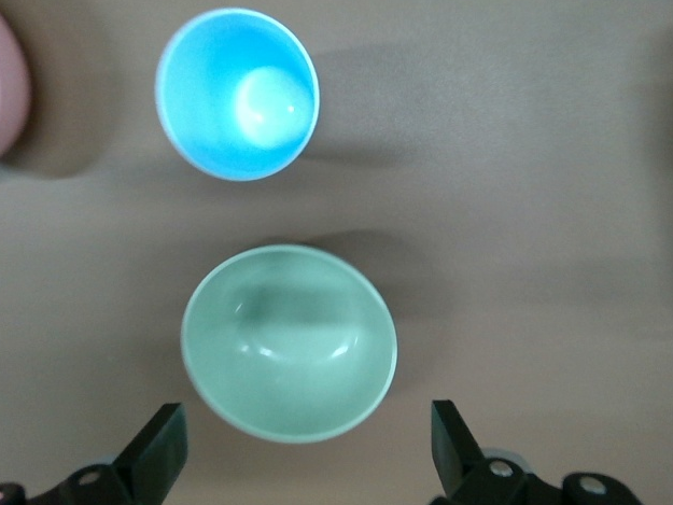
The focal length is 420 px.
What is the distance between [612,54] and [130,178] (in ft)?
1.084

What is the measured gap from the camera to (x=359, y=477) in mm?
353

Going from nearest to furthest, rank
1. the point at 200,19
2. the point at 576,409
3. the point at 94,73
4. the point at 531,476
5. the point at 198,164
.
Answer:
1. the point at 531,476
2. the point at 200,19
3. the point at 198,164
4. the point at 94,73
5. the point at 576,409

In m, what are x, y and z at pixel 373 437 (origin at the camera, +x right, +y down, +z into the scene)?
(0.030, 0.153, 0.342)

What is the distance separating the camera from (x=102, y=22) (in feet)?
0.895

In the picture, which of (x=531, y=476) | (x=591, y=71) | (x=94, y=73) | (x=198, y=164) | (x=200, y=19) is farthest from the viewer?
(x=94, y=73)

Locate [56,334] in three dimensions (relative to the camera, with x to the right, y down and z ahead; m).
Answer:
(-0.228, 0.067, 0.337)

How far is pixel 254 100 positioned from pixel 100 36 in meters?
0.110

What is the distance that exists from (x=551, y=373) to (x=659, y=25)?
241mm

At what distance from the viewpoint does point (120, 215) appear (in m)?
0.308

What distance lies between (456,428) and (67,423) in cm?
36.9

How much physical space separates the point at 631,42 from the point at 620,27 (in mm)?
12

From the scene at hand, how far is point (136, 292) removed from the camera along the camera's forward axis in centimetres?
32.3

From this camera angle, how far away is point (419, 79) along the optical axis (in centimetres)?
26.9

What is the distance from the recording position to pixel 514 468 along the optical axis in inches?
4.03

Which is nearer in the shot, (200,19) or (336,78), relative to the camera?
(200,19)

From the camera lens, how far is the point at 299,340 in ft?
1.032

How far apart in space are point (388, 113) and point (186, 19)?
0.144 meters

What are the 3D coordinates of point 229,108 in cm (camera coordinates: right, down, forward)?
(-7.1, -9.6, 27.6)

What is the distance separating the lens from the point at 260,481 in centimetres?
36.1

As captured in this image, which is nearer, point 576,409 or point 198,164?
point 198,164

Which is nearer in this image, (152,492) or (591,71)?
(152,492)

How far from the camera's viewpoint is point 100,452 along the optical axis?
364 mm
